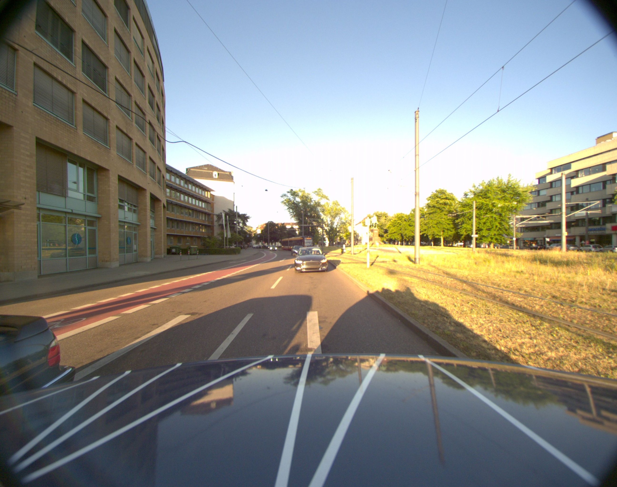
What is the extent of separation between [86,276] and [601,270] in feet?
88.9

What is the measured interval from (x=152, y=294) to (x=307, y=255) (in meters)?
8.45

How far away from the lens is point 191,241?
48820mm

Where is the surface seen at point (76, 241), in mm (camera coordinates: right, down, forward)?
(-14123, -266, 13098)

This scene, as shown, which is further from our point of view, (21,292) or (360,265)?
(360,265)

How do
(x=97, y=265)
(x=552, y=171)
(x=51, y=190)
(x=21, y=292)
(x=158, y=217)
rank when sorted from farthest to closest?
1. (x=552, y=171)
2. (x=158, y=217)
3. (x=97, y=265)
4. (x=51, y=190)
5. (x=21, y=292)

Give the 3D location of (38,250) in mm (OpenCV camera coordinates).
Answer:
(-13517, 219, 10806)

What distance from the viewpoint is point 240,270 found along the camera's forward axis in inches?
595

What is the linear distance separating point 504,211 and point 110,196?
2413 inches

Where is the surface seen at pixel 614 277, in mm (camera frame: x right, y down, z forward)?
(13089, 1338, 9306)

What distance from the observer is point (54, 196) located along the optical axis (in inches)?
464

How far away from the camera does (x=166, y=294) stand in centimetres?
787

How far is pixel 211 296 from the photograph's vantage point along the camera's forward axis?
24.3 feet

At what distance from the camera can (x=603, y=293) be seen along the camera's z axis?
7.09 metres

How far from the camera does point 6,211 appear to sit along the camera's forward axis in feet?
29.2

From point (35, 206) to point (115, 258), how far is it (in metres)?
5.98

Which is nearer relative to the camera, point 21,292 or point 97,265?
point 21,292

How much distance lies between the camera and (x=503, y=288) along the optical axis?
7.81m

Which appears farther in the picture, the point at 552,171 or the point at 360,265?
the point at 552,171

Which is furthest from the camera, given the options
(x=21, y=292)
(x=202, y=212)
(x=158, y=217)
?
(x=202, y=212)

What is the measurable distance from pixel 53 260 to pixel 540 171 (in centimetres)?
10993

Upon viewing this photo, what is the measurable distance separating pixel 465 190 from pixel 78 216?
64477 mm

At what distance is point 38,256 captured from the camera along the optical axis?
419 inches
